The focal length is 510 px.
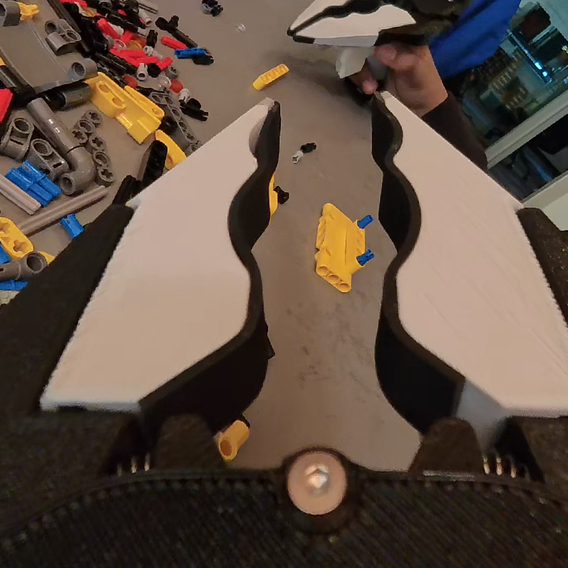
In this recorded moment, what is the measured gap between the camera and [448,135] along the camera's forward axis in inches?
19.04

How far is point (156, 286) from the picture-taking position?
0.08 metres

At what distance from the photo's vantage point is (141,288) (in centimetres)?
8.3

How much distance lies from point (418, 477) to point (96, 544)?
3.1 cm

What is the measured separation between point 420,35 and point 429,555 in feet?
1.29

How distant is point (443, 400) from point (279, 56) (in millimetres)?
383

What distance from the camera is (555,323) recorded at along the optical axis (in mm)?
74

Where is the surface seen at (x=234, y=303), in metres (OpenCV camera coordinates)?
(-0.007, 0.002, 0.080)

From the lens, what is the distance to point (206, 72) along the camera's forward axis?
0.30 meters

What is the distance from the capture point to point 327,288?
28.0 cm

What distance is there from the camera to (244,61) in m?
0.35

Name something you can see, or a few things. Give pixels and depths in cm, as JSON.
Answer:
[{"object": "grey table", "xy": [309, 360], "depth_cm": 24.1}]

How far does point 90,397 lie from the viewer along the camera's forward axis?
0.07 m

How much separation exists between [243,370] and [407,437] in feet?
0.68

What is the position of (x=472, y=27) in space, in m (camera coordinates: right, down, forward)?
(0.713, -0.961, 1.718)
